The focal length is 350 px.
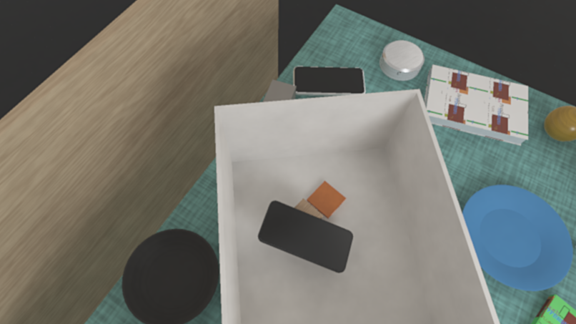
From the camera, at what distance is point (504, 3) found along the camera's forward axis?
207.4 centimetres

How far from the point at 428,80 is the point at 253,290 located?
54.7 centimetres

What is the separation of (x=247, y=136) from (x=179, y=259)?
0.229 m

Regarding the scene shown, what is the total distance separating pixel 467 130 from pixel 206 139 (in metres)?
0.637

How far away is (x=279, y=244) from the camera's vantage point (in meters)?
0.522

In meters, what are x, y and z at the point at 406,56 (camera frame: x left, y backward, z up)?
(-0.240, -0.733, 0.214)

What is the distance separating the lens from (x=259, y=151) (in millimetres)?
628

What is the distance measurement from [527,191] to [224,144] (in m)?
0.525

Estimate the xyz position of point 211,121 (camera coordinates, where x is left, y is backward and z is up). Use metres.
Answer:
(0.207, -0.945, 0.107)

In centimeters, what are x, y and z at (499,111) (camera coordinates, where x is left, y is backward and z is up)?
(-40.7, -69.5, 9.8)

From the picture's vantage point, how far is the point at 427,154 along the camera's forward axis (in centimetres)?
50.6

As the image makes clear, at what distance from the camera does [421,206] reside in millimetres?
541

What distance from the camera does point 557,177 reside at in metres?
0.660

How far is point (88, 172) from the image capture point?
0.622m

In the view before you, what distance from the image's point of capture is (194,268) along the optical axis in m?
0.561

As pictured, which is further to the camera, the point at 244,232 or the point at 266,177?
the point at 266,177

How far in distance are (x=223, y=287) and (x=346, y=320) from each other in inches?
9.37

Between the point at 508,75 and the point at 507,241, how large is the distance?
155.6 cm

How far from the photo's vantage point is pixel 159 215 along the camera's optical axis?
0.940 metres
